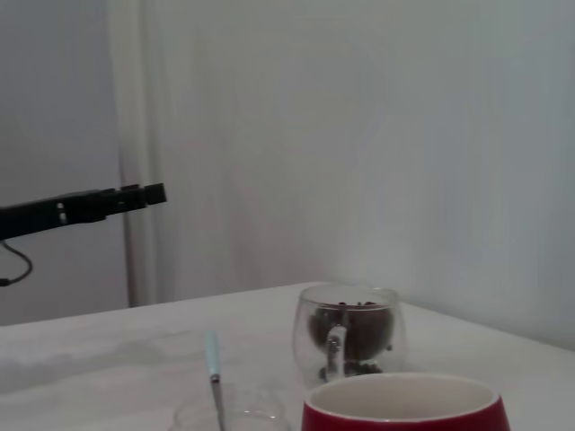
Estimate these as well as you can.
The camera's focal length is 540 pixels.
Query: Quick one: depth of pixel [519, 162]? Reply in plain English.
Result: Pixel [519, 162] appears at a camera distance of 54 centimeters.
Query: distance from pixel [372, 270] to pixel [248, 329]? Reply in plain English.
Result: distance from pixel [372, 270] to pixel [248, 329] is roughly 20 centimeters
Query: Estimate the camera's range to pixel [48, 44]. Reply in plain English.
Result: The z-distance from the camera to pixel [48, 44] is 135 centimeters.
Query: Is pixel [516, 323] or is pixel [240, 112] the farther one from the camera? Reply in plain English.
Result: Between pixel [516, 323] and pixel [240, 112], the one lying at greater depth is pixel [240, 112].
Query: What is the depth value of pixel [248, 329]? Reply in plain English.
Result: Looking through the camera, pixel [248, 329] is about 61 centimeters away.
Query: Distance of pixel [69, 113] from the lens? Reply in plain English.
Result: The distance from the camera to pixel [69, 113] comes out to 138 centimeters.
